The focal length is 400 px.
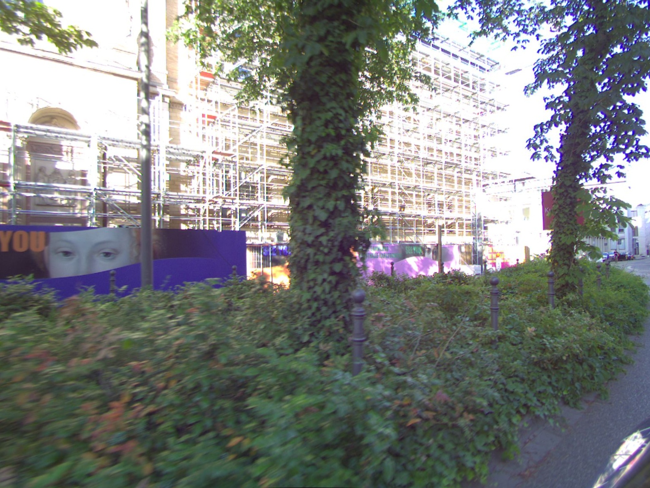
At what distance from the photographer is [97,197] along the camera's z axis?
15.3 m

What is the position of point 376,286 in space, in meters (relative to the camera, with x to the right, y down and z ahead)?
(1.08, 0.87, 8.49)

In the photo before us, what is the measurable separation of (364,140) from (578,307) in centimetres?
494

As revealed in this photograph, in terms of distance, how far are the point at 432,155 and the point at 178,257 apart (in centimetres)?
2447

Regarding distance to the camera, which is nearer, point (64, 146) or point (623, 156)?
point (623, 156)

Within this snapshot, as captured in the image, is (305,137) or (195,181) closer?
(305,137)

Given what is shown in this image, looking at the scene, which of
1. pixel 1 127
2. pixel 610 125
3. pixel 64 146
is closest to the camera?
pixel 610 125

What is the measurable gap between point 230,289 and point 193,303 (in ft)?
3.23

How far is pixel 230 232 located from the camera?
9.36 meters

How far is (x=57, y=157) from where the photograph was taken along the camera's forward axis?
1699 centimetres

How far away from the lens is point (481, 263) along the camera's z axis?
2438 cm

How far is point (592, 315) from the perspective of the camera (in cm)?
681

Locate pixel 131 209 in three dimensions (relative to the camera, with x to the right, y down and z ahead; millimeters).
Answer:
(-8651, -1491, 17730)

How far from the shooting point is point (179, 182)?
20925 mm

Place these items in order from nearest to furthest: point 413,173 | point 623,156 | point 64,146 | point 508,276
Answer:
point 623,156, point 508,276, point 64,146, point 413,173

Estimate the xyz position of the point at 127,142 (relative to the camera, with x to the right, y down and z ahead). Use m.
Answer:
(-8.31, -4.08, 16.65)

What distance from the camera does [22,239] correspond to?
6.98 m

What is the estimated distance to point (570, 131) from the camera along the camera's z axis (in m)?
7.18

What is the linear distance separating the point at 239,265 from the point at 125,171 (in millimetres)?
11279

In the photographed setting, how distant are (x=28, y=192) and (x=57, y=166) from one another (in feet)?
4.97

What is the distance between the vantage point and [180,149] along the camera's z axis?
58.9 ft

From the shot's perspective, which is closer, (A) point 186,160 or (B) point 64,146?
(B) point 64,146

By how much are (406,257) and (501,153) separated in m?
23.3
